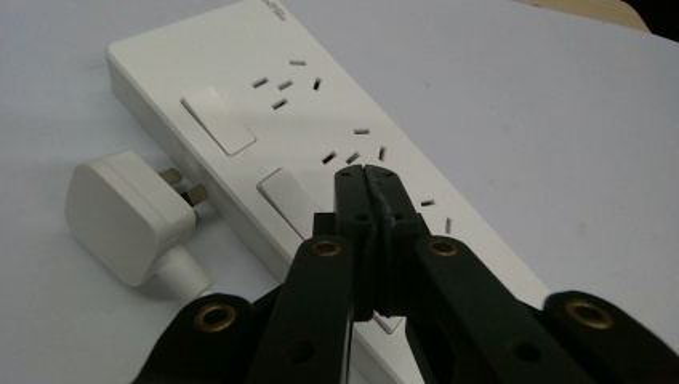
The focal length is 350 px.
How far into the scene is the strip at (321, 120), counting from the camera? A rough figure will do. ~152 mm
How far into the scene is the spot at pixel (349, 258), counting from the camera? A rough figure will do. ~70 mm
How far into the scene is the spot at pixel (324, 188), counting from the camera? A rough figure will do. ~139 mm
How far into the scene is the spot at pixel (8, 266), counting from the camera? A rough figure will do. ~112 mm
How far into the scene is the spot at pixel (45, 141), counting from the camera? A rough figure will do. ~131 mm
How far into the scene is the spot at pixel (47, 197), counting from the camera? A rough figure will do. ~124 mm
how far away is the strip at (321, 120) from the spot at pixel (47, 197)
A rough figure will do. ~106 mm
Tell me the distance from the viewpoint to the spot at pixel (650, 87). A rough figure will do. ~362 mm
